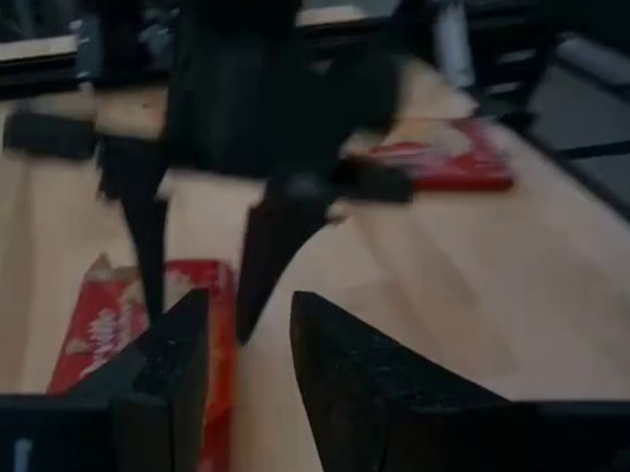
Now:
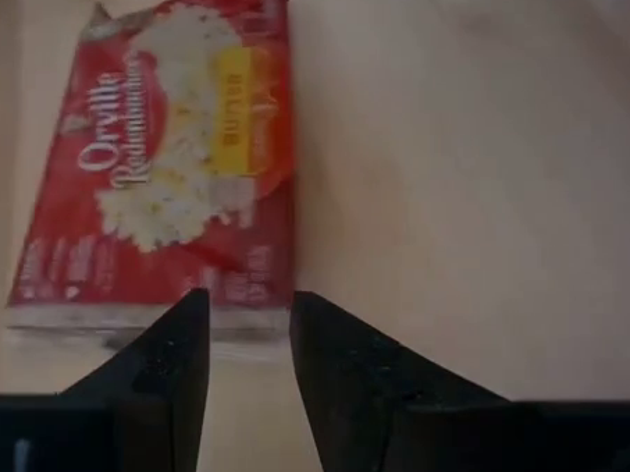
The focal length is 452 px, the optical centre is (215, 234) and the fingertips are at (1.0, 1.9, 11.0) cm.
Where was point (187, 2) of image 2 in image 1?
[167, 267]
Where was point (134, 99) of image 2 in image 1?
[125, 335]
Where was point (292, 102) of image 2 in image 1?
[234, 350]
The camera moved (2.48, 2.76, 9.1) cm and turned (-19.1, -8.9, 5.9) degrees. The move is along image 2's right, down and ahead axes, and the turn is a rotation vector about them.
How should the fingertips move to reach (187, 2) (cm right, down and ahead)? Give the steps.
Same point in image 1: (167, 267)
Lens distortion: small
With the camera's turn undone = (167, 267) rotated by (19.1, 8.9, -5.9) degrees = (233, 115)
Parallax in y = 115 − 2 = 113 px
Pixels from centre = 115 − 234 = -119 px
Depth = (focal length × move down − pixels from centre × move ahead) / parallax = (452 × 2.76 − (-119) × 9.1) / 113 = (1247.52 − (-1082.9)) / 113 = 2330.42 / 113 = 20.6 cm
Right of the camera = (x − centre x) × depth / focal length = (187 − 215) × 20.6 / 452 = -1.3 cm
Down from the camera = (y − centre y) × depth / focal length = (2 − 234) × 20.6 / 452 = -10.6 cm
Offset = (right, down, depth) − fingertips = (-1.3, -10.6, 20.6) − (1.0, 1.9, 11.0) = (-2.3, -12.5, 9.6) cm
If I closed now, would that point be between the fingertips? no
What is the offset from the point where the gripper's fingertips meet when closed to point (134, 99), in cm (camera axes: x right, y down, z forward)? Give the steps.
Same point in image 1: (125, 335)
Lens distortion: small
With the camera's turn undone = (125, 335) rotated by (19.1, 8.9, -5.9) degrees = (201, 187)
Parallax in y = 187 − 99 = 88 px
Pixels from centre = 187 − 234 = -47 px
Depth = (focal length × move down − pixels from centre × move ahead) / parallax = (452 × 2.76 − (-47) × 9.1) / 88 = (1247.52 − (-427.7)) / 88 = 1675.22 / 88 = 19.0 cm
Right of the camera = (x − centre x) × depth / focal length = (134 − 215) × 19.0 / 452 = -3.4 cm
Down from the camera = (y − centre y) × depth / focal length = (99 − 234) × 19.0 / 452 = -5.7 cm
Offset = (right, down, depth) − fingertips = (-3.4, -5.7, 19.0) − (1.0, 1.9, 11.0) = (-4.4, -7.6, 8.0) cm
If I closed now, would that point be between the fingertips? no
